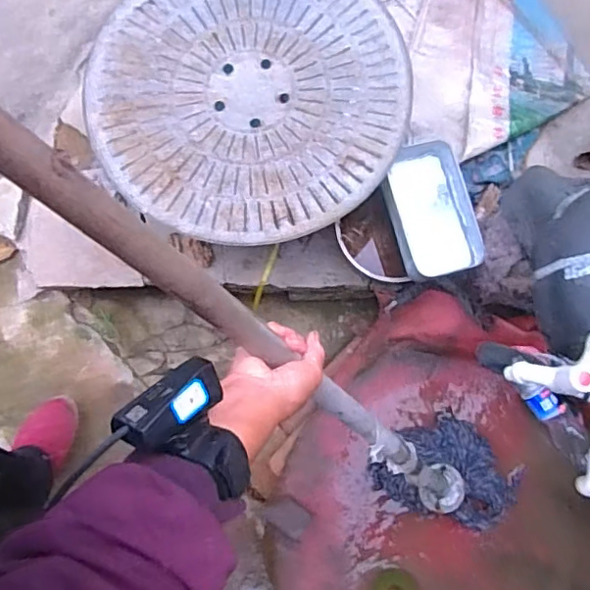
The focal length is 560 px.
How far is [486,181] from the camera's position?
96.8 cm

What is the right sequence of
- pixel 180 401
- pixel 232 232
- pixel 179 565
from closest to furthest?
pixel 179 565 → pixel 180 401 → pixel 232 232

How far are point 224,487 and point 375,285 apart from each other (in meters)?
0.677

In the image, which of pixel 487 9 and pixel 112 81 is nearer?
pixel 112 81

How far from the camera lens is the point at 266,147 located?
0.889 meters

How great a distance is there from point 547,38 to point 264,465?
0.941 meters

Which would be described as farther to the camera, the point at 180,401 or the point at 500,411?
the point at 500,411

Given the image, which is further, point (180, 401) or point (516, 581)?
point (516, 581)

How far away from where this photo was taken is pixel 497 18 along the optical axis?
1.007m

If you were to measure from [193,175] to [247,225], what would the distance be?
0.120 meters

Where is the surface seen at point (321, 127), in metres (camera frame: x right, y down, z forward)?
(0.044, -0.270, 0.885)

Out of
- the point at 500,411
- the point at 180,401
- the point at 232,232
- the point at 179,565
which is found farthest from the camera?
the point at 500,411

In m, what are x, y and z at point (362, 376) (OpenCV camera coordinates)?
(0.123, 0.147, 1.016)

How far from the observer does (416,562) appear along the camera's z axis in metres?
0.917

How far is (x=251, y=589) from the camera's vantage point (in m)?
1.039

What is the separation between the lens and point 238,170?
34.76 inches

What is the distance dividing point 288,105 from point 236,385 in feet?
1.987

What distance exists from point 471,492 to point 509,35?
2.684 feet

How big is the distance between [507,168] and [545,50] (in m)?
0.250

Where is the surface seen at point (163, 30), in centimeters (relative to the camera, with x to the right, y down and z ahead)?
(-21.9, -44.2, 92.7)

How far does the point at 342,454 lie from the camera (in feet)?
3.155

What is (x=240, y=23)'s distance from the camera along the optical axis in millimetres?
922

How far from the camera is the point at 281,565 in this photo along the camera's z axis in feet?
3.053
